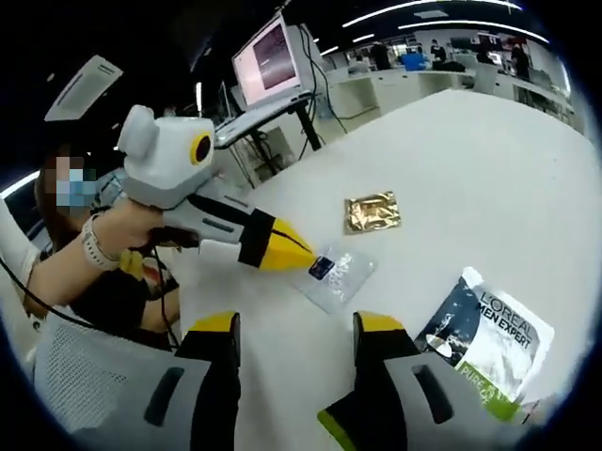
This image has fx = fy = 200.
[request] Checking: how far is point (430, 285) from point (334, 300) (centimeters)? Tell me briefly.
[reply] Somewhere around 8.2 cm.
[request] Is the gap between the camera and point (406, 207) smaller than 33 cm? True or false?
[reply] true
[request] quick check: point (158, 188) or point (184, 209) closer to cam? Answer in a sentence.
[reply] I'd say point (158, 188).
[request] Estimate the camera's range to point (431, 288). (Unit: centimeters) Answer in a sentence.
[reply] Its depth is about 12.6 cm.
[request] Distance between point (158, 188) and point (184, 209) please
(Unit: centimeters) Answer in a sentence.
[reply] The distance is about 3.1 cm.
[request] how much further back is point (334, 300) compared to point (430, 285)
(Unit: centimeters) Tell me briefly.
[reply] 3.1 cm, approximately.
